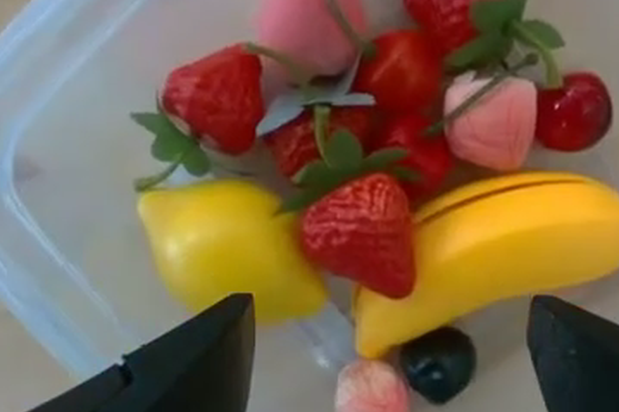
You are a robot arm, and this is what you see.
[request] Drawing a vertical divider line midway between the red strawberry @ (356, 224) and the banana @ (528, 233), which side of it is the banana @ (528, 233) on, left or right?
[reply] Right
[request] To move the banana @ (528, 233) onto the spot of the red strawberry @ (356, 224) by the shortest path, which way does it go in the image, right or left?
[reply] Left
